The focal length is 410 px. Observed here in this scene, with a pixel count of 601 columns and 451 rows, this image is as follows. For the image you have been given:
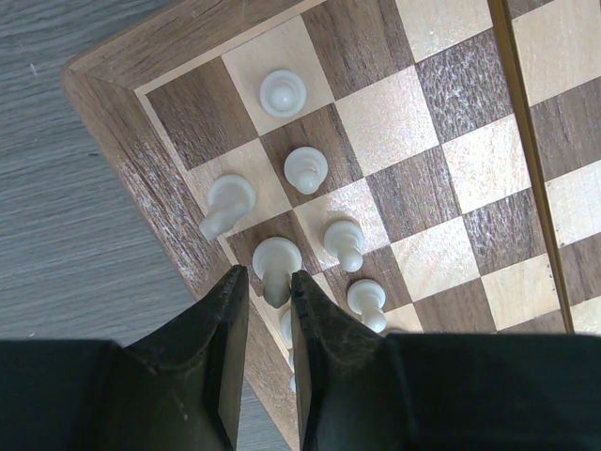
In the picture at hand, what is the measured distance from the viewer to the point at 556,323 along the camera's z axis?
0.187m

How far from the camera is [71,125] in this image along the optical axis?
16.6 centimetres

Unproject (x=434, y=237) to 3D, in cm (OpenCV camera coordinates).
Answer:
(5.4, 0.5, 16.8)

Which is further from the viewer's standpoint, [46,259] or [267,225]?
[46,259]

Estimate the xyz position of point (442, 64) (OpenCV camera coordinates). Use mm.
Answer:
(49, -56, 143)

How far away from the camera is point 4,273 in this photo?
18.9 centimetres

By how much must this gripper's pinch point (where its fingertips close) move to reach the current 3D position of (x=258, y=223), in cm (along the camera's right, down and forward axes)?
(-0.4, -2.0, 1.2)

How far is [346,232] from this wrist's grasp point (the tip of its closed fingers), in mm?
35

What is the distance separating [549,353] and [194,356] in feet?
0.171

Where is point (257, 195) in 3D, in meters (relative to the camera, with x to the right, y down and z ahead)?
(-0.017, -0.011, 0.157)

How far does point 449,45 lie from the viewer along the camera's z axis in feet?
0.462

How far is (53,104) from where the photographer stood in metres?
0.163

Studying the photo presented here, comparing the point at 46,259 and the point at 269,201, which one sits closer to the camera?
the point at 269,201

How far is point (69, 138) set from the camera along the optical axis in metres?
0.168

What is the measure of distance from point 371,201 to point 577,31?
0.292 feet

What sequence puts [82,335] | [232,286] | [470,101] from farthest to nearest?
[82,335]
[470,101]
[232,286]

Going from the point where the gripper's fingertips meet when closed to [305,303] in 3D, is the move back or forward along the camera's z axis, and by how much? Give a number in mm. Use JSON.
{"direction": "back", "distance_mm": 43}

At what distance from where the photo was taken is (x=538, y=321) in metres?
0.186

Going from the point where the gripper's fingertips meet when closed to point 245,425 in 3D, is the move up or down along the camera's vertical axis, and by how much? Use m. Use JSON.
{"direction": "down", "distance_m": 0.097}

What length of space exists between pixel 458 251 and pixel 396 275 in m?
0.027

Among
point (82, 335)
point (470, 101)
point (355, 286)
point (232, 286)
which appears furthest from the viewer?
point (82, 335)

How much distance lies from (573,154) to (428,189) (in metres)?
0.055

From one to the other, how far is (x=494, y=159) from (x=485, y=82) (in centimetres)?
2.9

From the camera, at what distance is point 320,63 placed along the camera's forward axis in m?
0.140

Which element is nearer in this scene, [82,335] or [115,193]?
[115,193]

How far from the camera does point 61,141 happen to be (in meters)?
0.168

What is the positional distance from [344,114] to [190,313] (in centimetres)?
9.0
